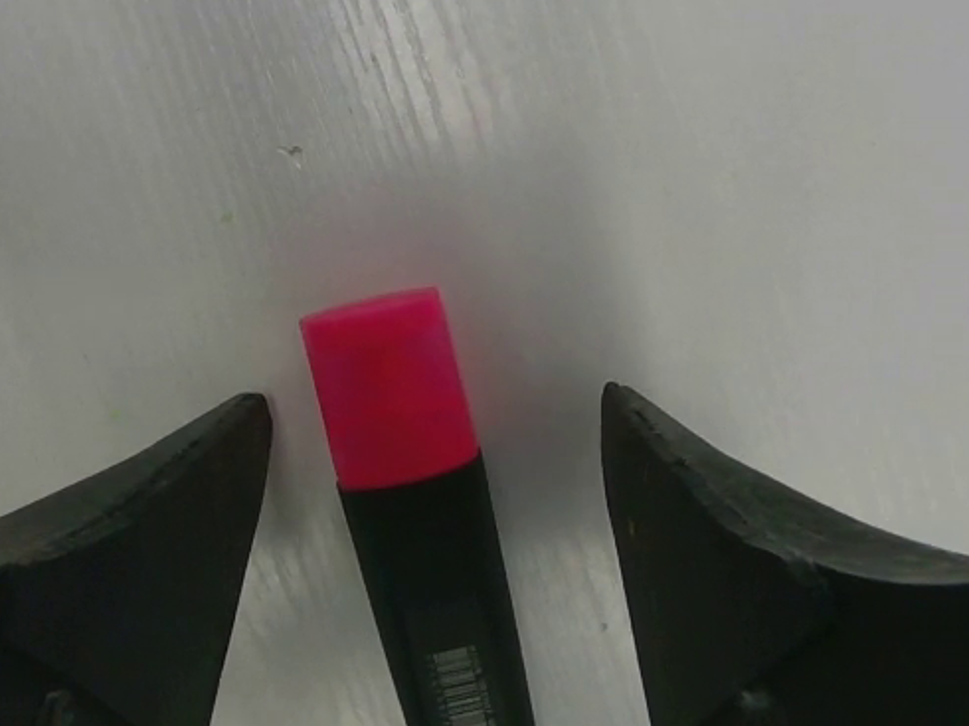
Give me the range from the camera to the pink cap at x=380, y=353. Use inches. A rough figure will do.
6 in
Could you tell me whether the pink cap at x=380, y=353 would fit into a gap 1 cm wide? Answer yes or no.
no
